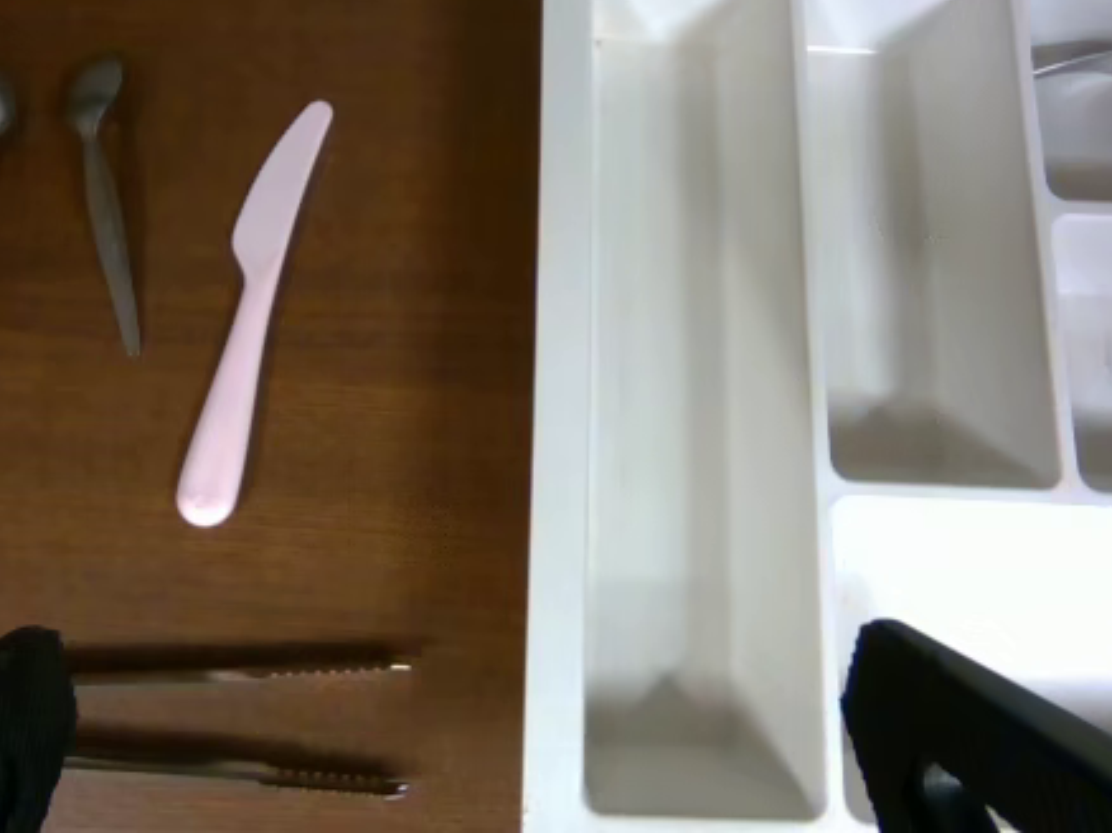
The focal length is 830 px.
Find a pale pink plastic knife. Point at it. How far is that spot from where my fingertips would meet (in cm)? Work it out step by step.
Where the fingertips would meet: pixel (454, 670), depth ≈ 9.5 cm
Pale pink plastic knife: pixel (217, 455), depth ≈ 30.1 cm
Ahead = object depth − fingertip depth = 30.1 − 9.5 = 20.6 cm
Right of the fingertips ≈ -8.9 cm
Down from the fingertips ≈ -0.6 cm
Straight-line distance = √(ahead² + right² + down²) = √(20.6² + (-8.9)² + (-0.6)²) = 22.4 cm
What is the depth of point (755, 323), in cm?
30.3
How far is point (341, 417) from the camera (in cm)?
30.9
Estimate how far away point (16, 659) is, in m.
0.085
